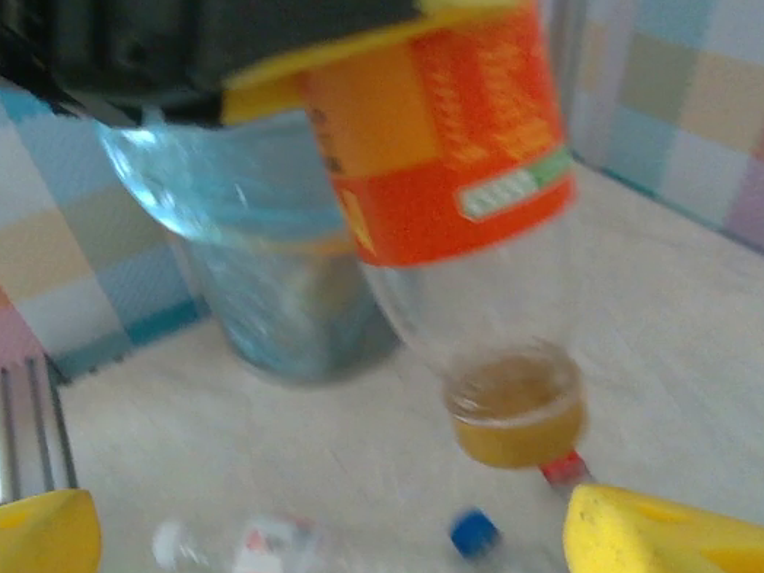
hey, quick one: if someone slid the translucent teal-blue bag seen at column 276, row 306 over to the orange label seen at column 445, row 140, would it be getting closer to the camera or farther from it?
closer
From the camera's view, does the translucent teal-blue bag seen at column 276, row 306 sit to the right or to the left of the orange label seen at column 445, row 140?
left
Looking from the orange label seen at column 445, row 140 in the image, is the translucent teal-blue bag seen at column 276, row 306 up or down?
down
